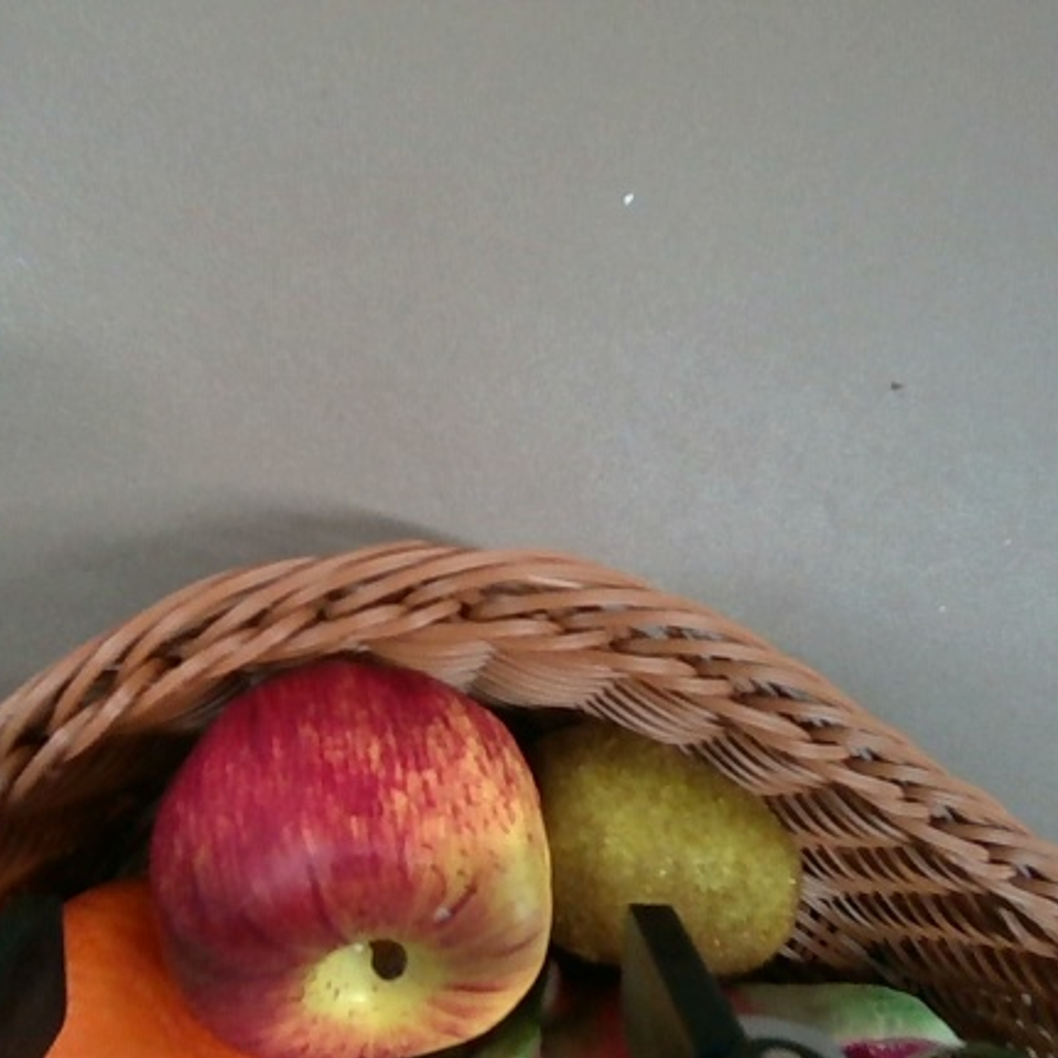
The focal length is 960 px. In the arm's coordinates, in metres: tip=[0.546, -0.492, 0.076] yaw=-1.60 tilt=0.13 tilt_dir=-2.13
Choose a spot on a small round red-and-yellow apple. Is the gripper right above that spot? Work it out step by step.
Small round red-and-yellow apple: pixel (352, 860)
Going straight down, the gripper lands at: (345, 959)
Offset right in the image ≈ 0.001 m
Offset up in the image ≈ 0.026 m
Image right, in the arm's axes = (cos(yaw), sin(yaw)) = (cos(-1.60), sin(-1.60)) = (-0.029, -1.000)
Image up, in the arm's axes = (-sin(yaw), cos(yaw)) = (1.000, -0.029)
Move = offset right × image right + offset up × image up = 0.001 × (-0.029, -1.000) + 0.026 × (1.000, -0.029) = (0.026, -0.002) m
New position = tip + move = (0.546, -0.492) + (0.026, -0.002) = (0.572, -0.494) m
Distance to move = √(0.026² + (-0.002)²) = 0.026 m
Lined up (within 0.02 m)? 0.026 ≥ 0.02, so no
